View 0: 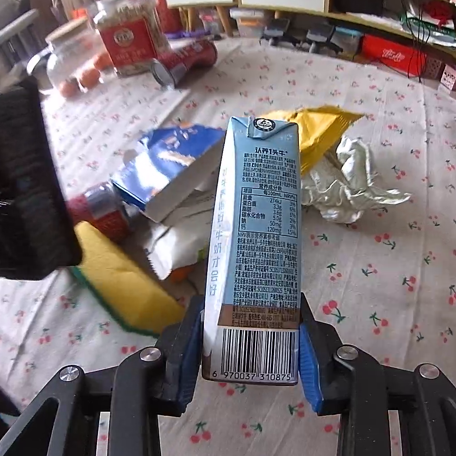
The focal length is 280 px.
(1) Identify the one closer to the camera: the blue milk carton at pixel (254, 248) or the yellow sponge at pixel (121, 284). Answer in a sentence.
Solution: In the comparison between the blue milk carton at pixel (254, 248) and the yellow sponge at pixel (121, 284), the closer to the camera is the blue milk carton.
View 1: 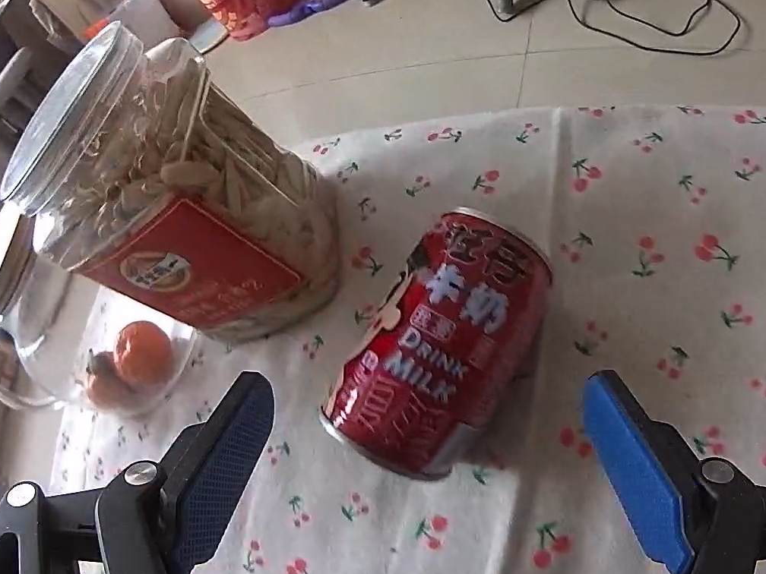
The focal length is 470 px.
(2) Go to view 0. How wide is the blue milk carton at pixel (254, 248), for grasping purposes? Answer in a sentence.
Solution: The real width of the blue milk carton at pixel (254, 248) is roughly 3.4cm.
